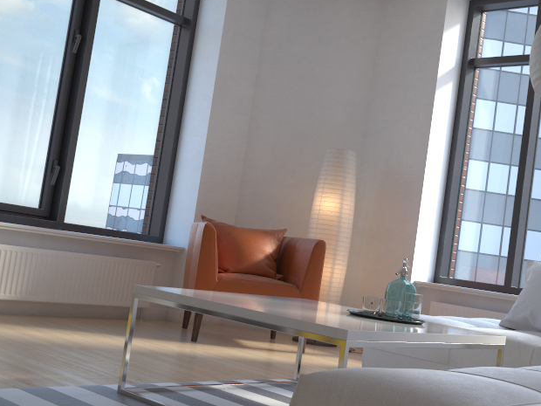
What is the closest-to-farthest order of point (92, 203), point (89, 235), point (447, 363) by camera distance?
point (447, 363) < point (89, 235) < point (92, 203)

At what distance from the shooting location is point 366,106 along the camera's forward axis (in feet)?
21.7

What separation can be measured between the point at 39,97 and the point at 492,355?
3732 mm

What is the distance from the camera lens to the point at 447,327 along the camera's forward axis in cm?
319

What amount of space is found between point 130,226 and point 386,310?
11.9ft

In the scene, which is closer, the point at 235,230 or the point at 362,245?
the point at 235,230

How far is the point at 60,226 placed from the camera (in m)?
5.72

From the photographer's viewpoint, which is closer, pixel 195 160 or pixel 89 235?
pixel 89 235

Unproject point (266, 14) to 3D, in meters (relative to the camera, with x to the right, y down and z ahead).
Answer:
(-0.03, -1.62, 6.65)

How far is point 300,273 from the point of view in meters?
5.37

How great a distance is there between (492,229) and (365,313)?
3379 millimetres

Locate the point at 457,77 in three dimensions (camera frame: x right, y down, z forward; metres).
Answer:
(1.56, -1.05, 6.43)

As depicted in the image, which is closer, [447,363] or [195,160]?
[447,363]

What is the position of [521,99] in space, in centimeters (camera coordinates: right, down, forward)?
(202, -83, 618)

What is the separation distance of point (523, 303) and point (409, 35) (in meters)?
2.98

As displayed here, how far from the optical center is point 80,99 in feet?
19.0

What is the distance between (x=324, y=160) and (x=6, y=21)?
101 inches

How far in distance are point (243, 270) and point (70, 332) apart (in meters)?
1.29

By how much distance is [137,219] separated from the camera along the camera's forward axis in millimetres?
6371

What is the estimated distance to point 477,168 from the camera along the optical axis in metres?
6.35

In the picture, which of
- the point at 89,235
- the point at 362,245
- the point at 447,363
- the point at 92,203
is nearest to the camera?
the point at 447,363

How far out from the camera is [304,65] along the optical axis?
663cm

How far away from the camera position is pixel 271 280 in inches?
210
